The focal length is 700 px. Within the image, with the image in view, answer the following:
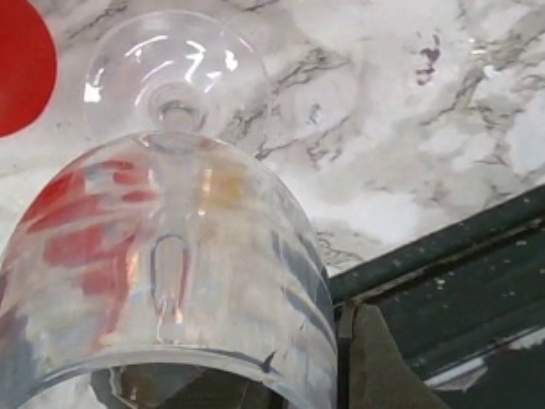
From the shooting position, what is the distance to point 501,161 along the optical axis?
1.232 feet

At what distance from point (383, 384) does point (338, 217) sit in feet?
0.93

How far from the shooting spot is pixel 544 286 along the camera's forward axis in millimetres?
404

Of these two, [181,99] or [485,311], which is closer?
[181,99]

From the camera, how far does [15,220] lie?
36.2cm

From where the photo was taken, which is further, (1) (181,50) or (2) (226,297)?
(1) (181,50)

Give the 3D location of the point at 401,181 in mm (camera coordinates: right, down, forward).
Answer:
(70, -12, 374)

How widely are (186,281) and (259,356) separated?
1.6 centimetres

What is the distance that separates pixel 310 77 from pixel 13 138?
5.72 inches

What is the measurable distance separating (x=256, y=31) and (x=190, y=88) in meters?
0.04

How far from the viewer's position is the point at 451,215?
0.38m

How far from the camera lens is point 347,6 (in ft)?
1.12

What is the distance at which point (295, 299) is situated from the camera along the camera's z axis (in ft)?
0.38

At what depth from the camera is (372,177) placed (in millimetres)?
372

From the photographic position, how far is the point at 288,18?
342 millimetres

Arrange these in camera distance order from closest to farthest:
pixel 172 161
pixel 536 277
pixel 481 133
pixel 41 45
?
pixel 172 161 → pixel 41 45 → pixel 481 133 → pixel 536 277

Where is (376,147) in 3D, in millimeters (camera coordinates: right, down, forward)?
(55, -30, 367)
